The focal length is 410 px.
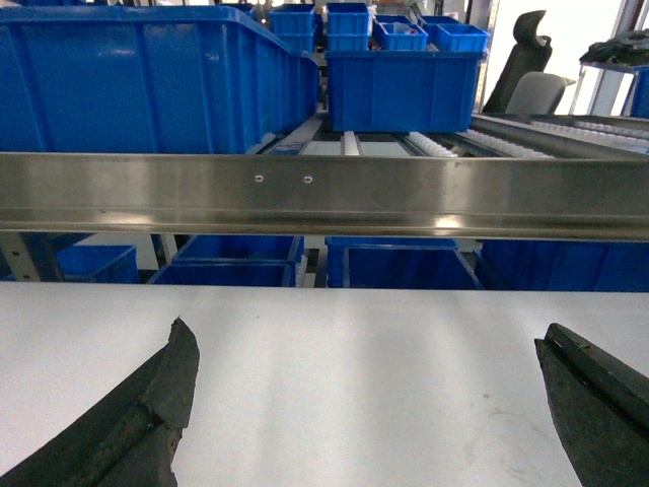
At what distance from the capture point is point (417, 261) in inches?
50.14

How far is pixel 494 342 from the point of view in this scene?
48.2 centimetres

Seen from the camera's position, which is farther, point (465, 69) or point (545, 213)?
point (465, 69)

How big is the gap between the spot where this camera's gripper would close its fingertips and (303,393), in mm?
336

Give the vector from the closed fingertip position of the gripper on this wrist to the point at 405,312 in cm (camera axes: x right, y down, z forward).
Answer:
(8.3, 5.6, 42.7)

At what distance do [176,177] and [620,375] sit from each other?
0.477 metres

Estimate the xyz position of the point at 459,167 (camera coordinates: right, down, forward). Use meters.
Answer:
(0.149, -0.100, 0.483)

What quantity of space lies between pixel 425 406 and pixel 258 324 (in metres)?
0.218

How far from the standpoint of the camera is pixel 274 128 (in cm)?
74.8

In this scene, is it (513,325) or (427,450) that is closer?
(427,450)

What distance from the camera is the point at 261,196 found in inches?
19.39

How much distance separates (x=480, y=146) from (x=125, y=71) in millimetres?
664

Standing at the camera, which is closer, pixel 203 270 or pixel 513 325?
pixel 513 325

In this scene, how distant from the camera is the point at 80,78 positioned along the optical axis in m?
0.454

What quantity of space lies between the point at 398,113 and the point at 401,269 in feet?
1.682

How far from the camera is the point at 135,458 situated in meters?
0.078

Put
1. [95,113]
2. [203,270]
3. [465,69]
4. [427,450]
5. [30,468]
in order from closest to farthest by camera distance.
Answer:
[30,468]
[427,450]
[95,113]
[465,69]
[203,270]

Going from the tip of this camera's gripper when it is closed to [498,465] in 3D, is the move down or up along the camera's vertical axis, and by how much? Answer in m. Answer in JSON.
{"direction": "down", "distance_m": 0.160}

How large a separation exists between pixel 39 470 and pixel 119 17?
0.483m

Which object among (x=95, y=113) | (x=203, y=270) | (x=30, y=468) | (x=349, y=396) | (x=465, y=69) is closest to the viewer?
(x=30, y=468)

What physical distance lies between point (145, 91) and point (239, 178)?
138 millimetres

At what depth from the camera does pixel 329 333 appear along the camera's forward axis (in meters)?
0.491

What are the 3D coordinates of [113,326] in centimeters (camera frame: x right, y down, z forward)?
(-26.9, 9.0, 49.7)

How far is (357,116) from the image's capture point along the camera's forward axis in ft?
3.096

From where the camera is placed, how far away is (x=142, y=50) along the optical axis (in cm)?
43.8

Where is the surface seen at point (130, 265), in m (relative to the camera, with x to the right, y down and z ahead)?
(-0.723, 0.046, 1.451)

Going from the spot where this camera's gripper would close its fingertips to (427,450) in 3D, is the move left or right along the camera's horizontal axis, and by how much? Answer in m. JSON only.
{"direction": "right", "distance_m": 0.074}
